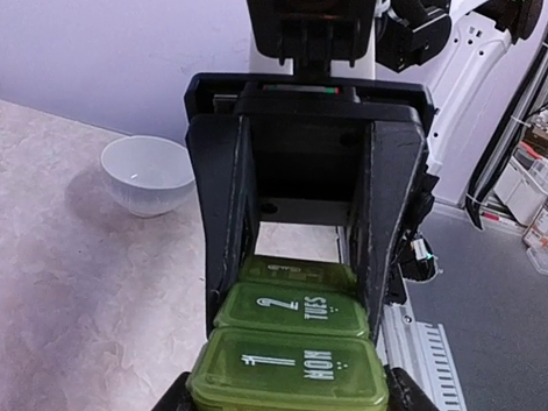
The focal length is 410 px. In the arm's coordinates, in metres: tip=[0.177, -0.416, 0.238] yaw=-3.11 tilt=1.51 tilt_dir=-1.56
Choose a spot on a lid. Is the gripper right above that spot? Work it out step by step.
Lid: at (264, 306)
Spot straight below the gripper: (292, 387)
Gap right in the image ≈ -0.010 m
Gap up in the image ≈ 0.018 m
Image right, in the arm's axes = (cos(yaw), sin(yaw)) = (cos(-3.11), sin(-3.11)) = (-1.000, -0.032)
Image up, in the arm's axes = (-sin(yaw), cos(yaw)) = (0.032, -1.000)
Move = gap right × image right + gap up × image up = -0.010 × (-1.000, -0.032) + 0.018 × (0.032, -1.000) = (0.011, -0.018) m
Goal = tip + move = (0.177, -0.416) + (0.011, -0.018) = (0.188, -0.434) m
Length of the move = √(0.011² + (-0.018)²) = 0.021 m
Lined up (within 0.02 m)? 0.021 ≥ 0.02, so no
